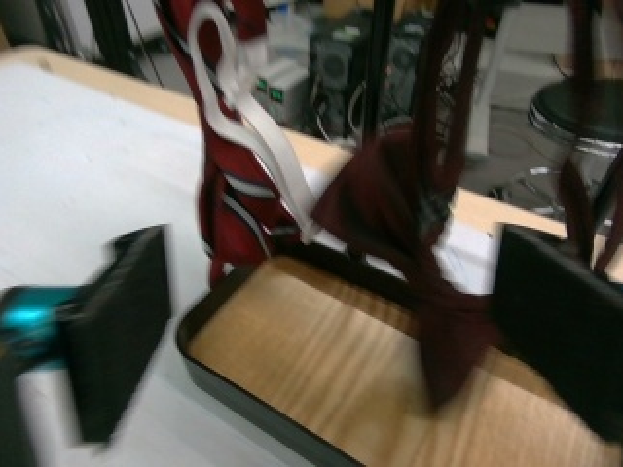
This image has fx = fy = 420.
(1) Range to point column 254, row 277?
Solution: Roughly 25.4 cm.
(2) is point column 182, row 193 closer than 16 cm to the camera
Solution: No.
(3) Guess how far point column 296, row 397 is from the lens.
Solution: Roughly 20.2 cm.
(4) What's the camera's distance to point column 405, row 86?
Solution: Roughly 159.9 cm.
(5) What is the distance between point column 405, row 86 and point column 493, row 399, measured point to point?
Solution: Roughly 155.3 cm.
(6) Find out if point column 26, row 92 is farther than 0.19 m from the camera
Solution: Yes.
